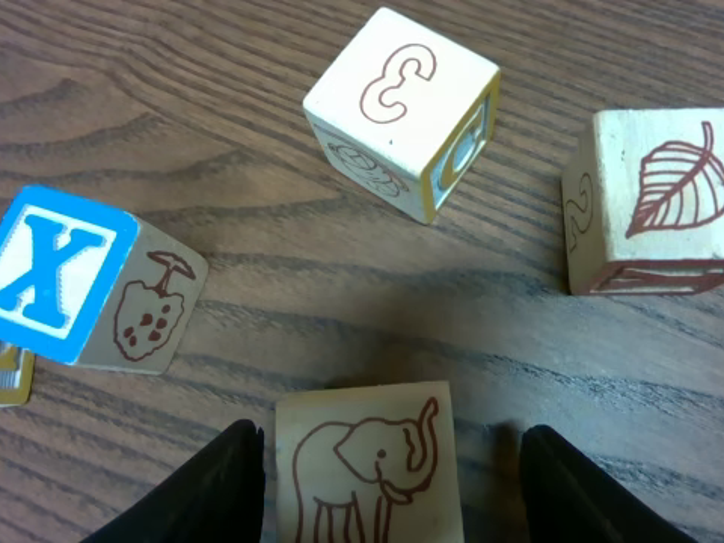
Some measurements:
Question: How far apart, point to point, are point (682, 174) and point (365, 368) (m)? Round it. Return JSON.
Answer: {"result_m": 0.08}

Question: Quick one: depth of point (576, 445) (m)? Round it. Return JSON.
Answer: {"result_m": 0.10}

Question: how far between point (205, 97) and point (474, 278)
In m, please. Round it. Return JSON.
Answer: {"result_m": 0.09}

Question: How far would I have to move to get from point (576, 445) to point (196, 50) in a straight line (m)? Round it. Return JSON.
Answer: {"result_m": 0.15}

